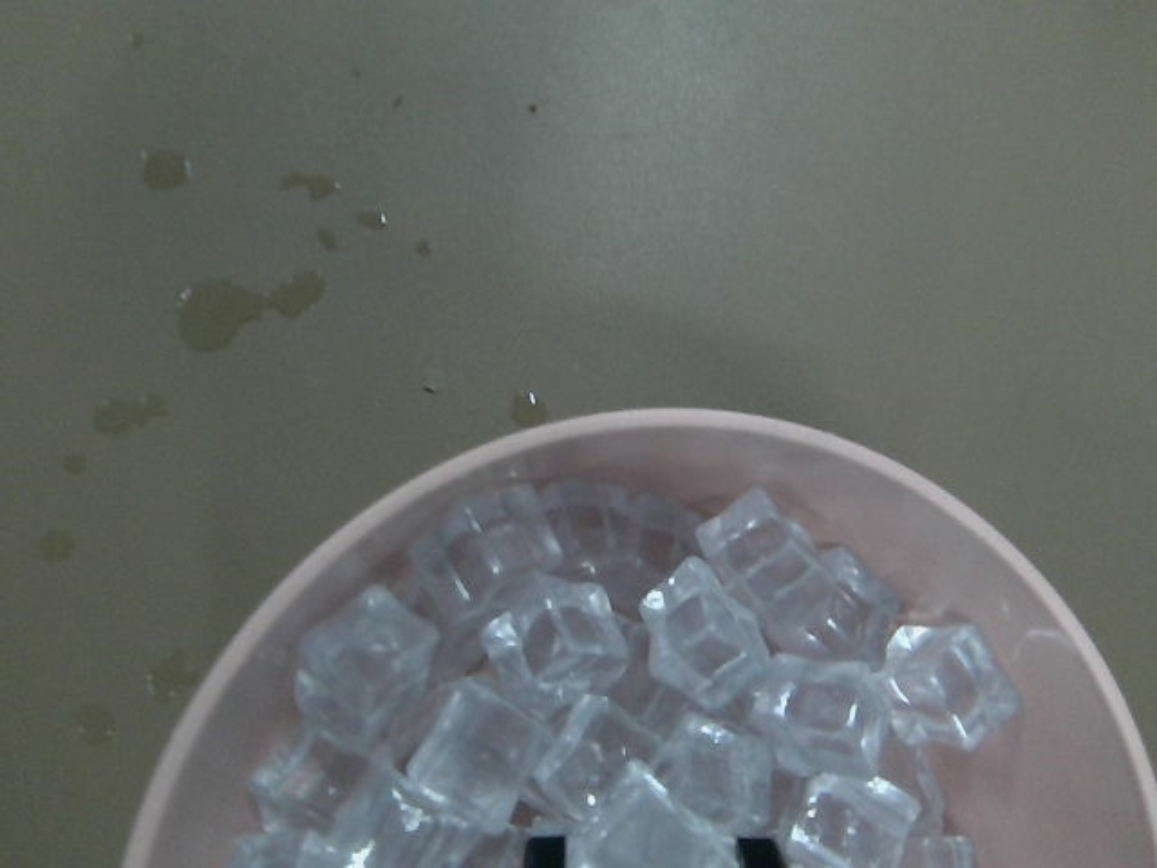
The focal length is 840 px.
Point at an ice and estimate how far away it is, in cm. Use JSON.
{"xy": [950, 691], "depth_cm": 19.0}
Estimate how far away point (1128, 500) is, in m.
0.284
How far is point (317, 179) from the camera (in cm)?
25.6
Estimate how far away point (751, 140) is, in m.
0.279
